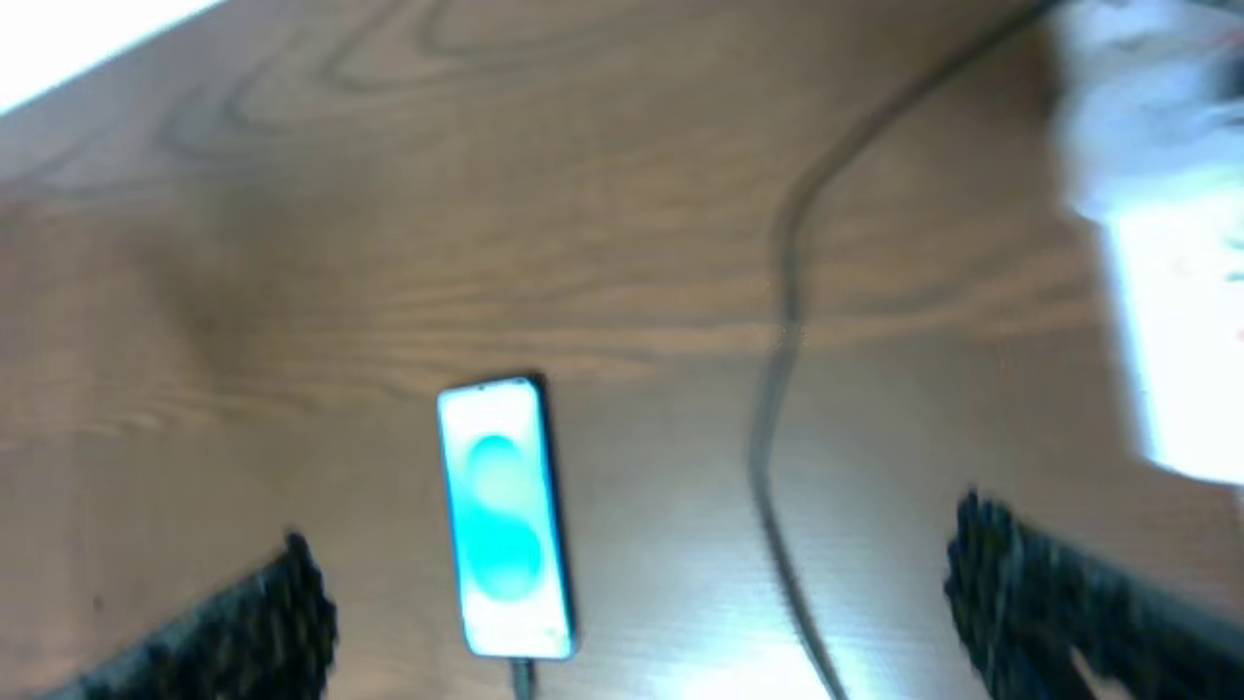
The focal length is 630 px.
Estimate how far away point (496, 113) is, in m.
0.40
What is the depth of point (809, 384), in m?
0.32
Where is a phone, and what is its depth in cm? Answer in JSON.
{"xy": [490, 411], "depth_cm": 38.3}
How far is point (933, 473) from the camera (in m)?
0.29
